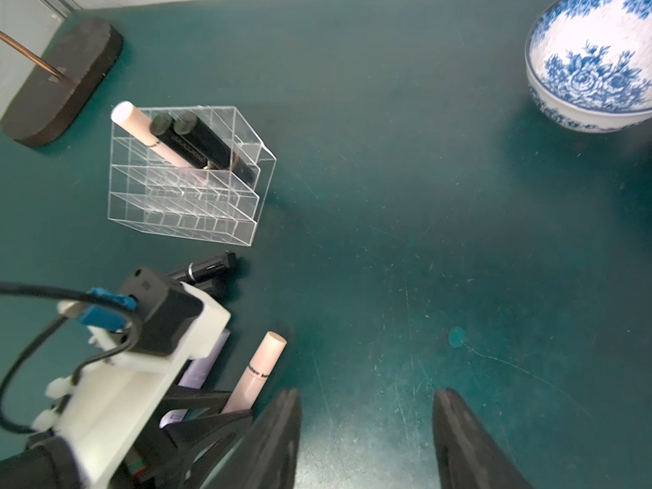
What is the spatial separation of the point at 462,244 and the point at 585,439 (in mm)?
147

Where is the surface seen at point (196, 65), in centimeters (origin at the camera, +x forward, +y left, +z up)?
(43.2, 18.0, 23.6)

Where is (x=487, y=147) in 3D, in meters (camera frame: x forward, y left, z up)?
(0.256, -0.153, 0.085)

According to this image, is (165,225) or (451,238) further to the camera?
(165,225)

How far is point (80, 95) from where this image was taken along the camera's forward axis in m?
0.472

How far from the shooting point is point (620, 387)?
173mm

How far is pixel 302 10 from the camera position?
40.2 centimetres

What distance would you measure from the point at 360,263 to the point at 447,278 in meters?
0.076

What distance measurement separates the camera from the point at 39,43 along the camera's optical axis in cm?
57.9

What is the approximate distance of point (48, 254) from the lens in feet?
1.297

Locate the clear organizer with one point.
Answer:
[183, 223]

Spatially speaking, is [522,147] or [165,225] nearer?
[522,147]

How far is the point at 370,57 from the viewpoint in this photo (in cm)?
33.5

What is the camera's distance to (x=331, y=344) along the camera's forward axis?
24.7 cm

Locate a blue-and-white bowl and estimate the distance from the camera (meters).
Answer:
[620,58], 0.213 meters

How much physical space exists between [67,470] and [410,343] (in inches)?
7.93

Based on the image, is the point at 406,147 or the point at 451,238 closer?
the point at 451,238

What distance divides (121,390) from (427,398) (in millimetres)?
193

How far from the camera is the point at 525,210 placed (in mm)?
228
